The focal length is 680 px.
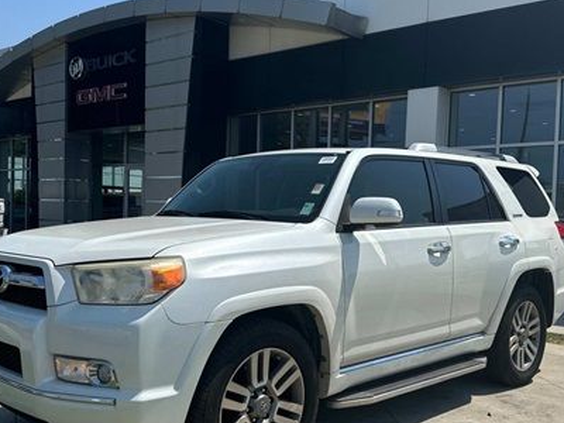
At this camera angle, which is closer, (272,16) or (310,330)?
(310,330)

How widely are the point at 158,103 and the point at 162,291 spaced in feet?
49.4

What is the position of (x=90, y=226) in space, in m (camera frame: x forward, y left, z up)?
(4.15, 1.17, -0.09)

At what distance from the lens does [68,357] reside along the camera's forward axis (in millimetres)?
3136

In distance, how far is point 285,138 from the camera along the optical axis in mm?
17242

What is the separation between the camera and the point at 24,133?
997 inches

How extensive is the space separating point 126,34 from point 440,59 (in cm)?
902

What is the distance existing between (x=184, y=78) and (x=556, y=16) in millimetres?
8755

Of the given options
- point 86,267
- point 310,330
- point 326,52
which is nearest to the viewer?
point 86,267

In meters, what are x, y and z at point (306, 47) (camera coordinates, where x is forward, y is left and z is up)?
(16.15, -0.58, 3.85)

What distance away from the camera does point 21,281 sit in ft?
11.2

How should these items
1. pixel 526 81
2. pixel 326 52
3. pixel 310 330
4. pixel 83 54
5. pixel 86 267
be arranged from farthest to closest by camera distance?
pixel 83 54
pixel 326 52
pixel 526 81
pixel 310 330
pixel 86 267

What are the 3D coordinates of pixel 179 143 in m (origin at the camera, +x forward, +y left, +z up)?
(17.01, 2.54, 1.70)

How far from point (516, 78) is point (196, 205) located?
10.3 m

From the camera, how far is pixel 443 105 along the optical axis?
14.2m

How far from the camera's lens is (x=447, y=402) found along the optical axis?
16.8 feet

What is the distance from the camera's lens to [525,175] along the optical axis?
6.16 metres

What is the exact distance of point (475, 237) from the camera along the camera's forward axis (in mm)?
4966

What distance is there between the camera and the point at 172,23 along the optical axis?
57.1 feet

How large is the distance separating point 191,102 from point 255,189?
12900mm

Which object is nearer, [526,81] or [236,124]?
[526,81]

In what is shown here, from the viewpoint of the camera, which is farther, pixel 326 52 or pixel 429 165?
pixel 326 52

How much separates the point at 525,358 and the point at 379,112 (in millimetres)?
10466
